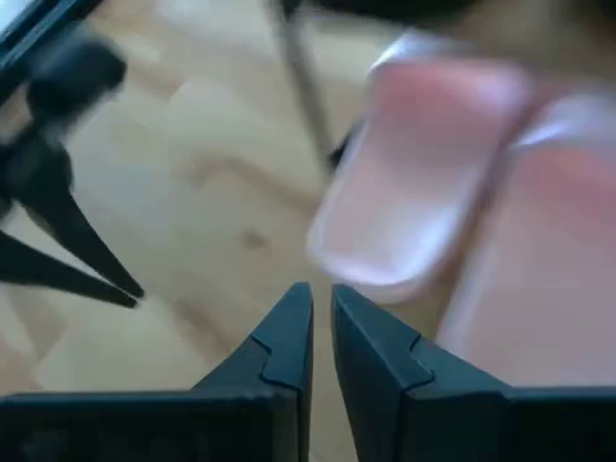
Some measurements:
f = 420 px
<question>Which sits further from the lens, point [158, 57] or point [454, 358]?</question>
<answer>point [158, 57]</answer>
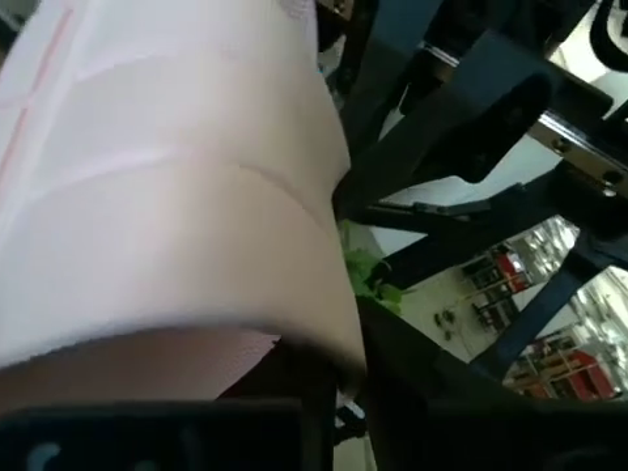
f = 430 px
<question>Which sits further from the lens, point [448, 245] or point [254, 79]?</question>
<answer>point [448, 245]</answer>
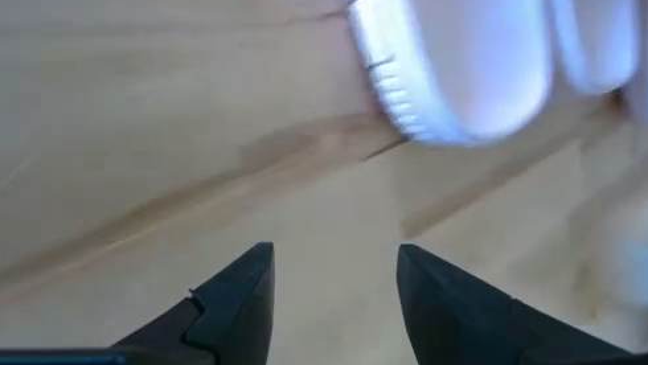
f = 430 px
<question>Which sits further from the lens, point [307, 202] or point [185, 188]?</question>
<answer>point [307, 202]</answer>
